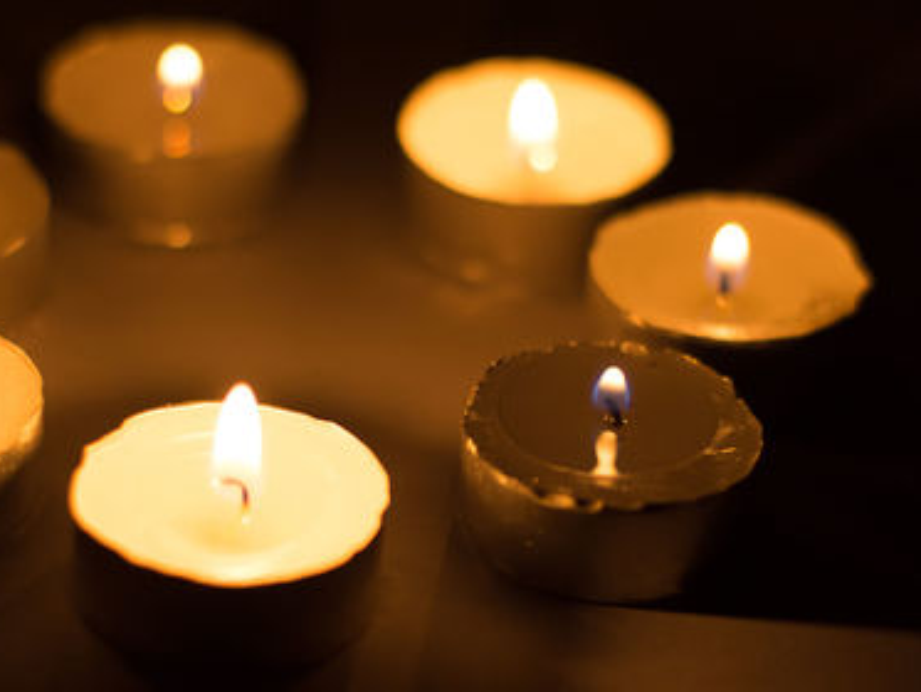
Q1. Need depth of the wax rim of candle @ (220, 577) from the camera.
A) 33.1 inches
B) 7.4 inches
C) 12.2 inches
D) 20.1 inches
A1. C

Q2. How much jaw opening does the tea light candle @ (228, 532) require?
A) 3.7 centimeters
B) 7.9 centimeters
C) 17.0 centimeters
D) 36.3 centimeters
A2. A

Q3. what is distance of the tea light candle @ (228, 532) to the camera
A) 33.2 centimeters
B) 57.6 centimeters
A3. A

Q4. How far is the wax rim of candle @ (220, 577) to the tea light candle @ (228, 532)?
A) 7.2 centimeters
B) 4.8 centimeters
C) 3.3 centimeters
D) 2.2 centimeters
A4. D

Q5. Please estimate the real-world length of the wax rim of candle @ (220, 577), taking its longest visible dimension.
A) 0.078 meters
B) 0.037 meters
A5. B

